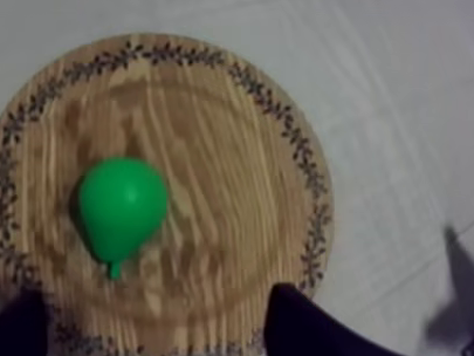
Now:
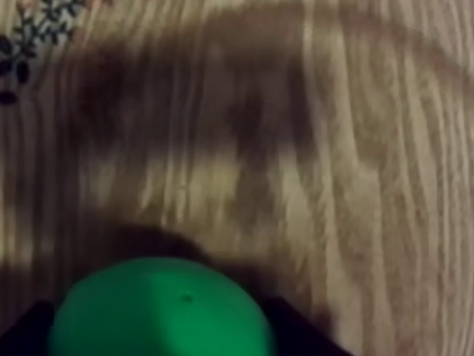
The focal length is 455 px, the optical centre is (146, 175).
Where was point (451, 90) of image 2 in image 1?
[214, 106]
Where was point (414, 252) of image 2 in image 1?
[209, 170]
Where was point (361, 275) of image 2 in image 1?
[185, 181]
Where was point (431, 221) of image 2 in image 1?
[214, 157]
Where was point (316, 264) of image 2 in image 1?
[164, 177]
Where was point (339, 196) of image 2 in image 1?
[169, 149]
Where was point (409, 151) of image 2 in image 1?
[197, 131]
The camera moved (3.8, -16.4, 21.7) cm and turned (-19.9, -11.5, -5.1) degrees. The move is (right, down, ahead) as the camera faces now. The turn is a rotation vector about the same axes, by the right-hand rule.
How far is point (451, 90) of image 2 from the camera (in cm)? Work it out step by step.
Match in image 1: (214, 106)
Lens distortion: too large to triangulate
Depth ≈ 14.8 cm
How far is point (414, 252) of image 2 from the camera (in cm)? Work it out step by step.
Match in image 1: (209, 170)
Lens distortion: too large to triangulate
Depth ≈ 15.5 cm
